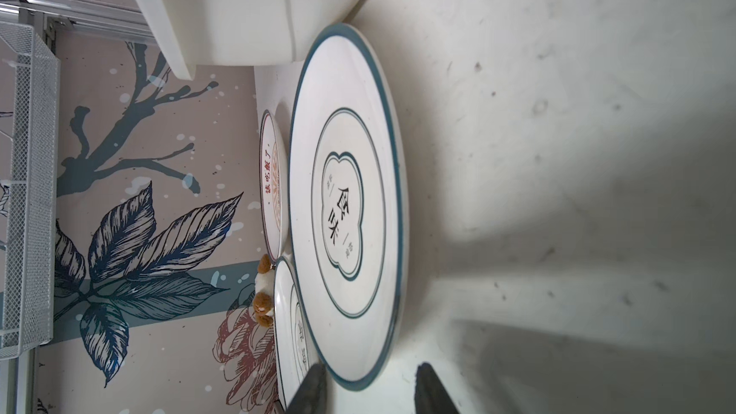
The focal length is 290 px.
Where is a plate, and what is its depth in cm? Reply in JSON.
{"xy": [347, 170], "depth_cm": 16.5}
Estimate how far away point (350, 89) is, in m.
0.15
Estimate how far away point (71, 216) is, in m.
0.50
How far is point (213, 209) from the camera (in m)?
0.59
